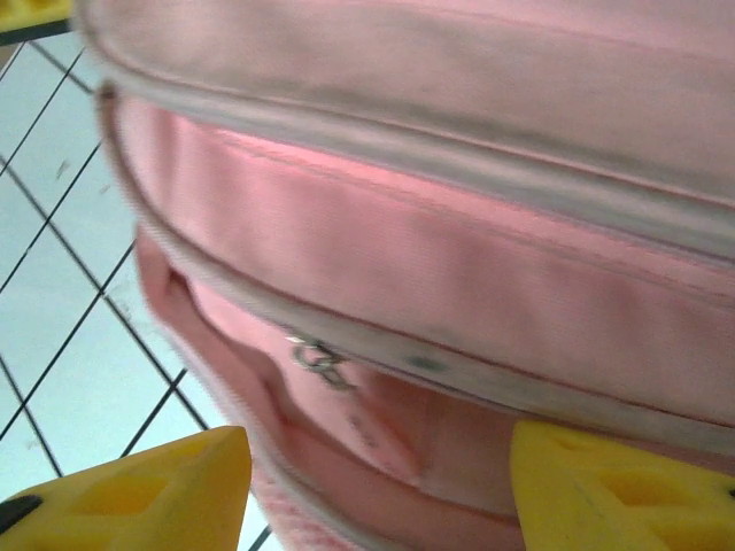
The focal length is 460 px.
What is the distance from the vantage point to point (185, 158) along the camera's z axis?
113mm

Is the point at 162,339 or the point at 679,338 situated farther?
the point at 162,339

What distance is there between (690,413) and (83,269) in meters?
0.361

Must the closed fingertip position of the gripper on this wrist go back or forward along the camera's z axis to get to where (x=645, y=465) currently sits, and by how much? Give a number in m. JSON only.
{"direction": "back", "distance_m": 0.023}

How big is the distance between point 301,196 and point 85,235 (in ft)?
0.987

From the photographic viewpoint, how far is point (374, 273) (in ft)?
0.311

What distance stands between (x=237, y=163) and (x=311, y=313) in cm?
4.2

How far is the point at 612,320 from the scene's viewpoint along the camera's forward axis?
0.084 m

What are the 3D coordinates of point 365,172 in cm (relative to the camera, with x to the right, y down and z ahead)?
(0.0, -2.3, 9.9)

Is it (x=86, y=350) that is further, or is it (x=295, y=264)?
(x=86, y=350)

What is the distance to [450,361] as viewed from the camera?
0.088m

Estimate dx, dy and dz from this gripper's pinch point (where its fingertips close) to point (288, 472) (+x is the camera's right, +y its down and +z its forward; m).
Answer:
(-0.021, 0.013, 0.019)

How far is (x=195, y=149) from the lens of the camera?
112mm

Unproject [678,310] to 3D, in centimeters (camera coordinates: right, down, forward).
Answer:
(5.6, 0.5, 8.1)

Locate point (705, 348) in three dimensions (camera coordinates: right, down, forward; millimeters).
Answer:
(60, 12, 80)

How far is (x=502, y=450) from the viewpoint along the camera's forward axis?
9.9 centimetres

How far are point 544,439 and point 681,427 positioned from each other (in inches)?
0.94

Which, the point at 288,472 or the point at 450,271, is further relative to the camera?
the point at 288,472

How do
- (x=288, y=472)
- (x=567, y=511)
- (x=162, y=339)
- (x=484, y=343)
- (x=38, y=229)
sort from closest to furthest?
(x=567, y=511) < (x=484, y=343) < (x=288, y=472) < (x=162, y=339) < (x=38, y=229)

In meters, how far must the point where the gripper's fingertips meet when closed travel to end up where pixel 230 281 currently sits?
0.048

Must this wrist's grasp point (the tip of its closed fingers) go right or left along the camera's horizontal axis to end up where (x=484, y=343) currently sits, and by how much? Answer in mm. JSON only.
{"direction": "right", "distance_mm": 21}

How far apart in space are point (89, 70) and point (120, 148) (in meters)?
0.346

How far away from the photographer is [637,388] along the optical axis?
0.081 m

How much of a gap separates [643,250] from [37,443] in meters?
0.370

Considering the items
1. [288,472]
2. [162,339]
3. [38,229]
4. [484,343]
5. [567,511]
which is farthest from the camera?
[38,229]

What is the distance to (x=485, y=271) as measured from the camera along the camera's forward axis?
0.295 ft

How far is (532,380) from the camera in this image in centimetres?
8.5
